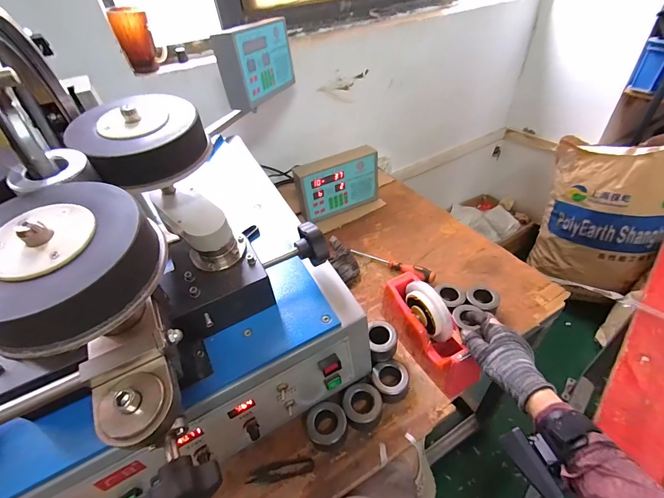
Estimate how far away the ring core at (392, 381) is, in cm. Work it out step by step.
Endpoints: (390, 360), (390, 403)
Physical span: about 7.2 cm
Span in pixels = 403 - 360 = 43 px
Focal length: about 320 px
Depth = focal length * physical span / span in pixels = 320 * 7.2 / 43 = 53.6 cm
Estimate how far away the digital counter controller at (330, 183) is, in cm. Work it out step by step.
Endpoints: (298, 195), (378, 170)
Physical span: about 22.9 cm
Span in pixels = sqrt((378 - 298)^2 + (195 - 170)^2) = 84 px
Depth = focal length * physical span / span in pixels = 320 * 22.9 / 84 = 87.2 cm
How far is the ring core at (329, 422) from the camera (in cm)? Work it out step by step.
Endpoints: (325, 401), (325, 449)
Physical span: about 7.4 cm
Span in pixels = 449 - 401 = 48 px
Depth = focal length * physical span / span in pixels = 320 * 7.4 / 48 = 49.3 cm
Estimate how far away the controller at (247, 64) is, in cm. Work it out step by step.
Endpoints: (233, 27), (254, 110)
Physical span: about 20.2 cm
Span in pixels = sqrt((254 - 233)^2 + (110 - 27)^2) = 86 px
Depth = focal length * physical span / span in pixels = 320 * 20.2 / 86 = 75.2 cm
